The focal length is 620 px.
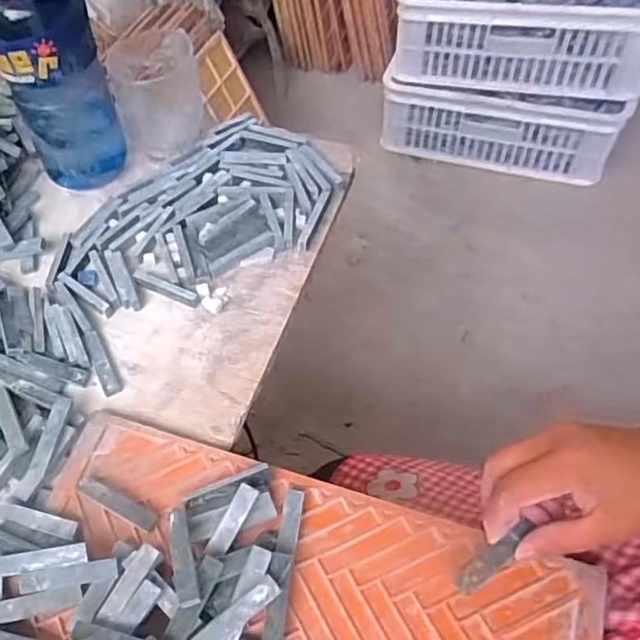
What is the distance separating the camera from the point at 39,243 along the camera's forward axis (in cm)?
52.1

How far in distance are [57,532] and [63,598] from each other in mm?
44

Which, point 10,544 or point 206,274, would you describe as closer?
point 10,544

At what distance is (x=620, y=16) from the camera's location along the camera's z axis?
1042mm

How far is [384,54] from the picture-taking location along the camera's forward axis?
1.40m

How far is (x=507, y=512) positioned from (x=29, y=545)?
11.75 inches

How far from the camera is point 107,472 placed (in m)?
0.41

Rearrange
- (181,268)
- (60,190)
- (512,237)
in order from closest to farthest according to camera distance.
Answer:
(181,268), (60,190), (512,237)

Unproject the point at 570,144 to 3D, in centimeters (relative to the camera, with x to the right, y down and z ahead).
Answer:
(39.8, -27.9, 116.5)

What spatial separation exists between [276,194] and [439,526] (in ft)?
1.02

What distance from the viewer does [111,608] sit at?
0.34m

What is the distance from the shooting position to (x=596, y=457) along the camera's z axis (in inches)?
14.07

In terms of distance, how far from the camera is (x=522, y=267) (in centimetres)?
111.3

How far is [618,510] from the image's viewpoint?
36.0cm

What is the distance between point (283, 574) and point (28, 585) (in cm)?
16.2

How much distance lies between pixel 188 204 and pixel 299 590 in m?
0.34

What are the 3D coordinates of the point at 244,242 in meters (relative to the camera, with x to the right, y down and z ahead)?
(-0.067, -0.063, 0.531)

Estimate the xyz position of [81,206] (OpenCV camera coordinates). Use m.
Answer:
(-0.225, -0.105, 0.567)

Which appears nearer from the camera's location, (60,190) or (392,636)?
(392,636)

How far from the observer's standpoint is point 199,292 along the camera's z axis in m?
0.51

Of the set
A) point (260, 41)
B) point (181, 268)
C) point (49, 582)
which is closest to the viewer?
point (49, 582)

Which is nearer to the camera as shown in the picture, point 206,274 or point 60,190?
point 206,274

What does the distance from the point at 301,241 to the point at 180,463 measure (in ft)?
0.70
